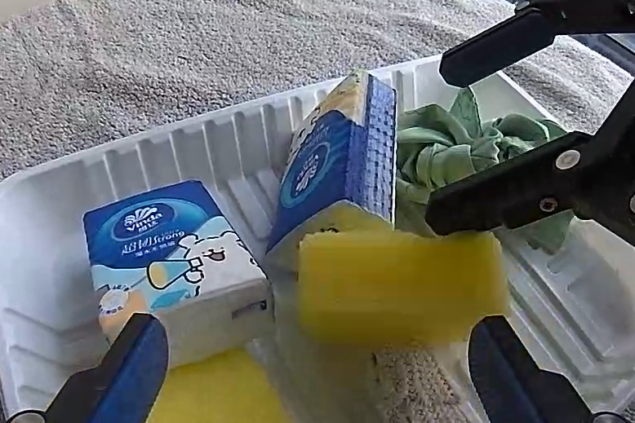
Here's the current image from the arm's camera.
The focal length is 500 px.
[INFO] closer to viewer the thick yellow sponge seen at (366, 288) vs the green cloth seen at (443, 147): thick yellow sponge
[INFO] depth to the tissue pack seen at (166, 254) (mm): 154
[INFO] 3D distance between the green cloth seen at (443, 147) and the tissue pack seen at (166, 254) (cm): 12
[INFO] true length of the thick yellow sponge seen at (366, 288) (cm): 7
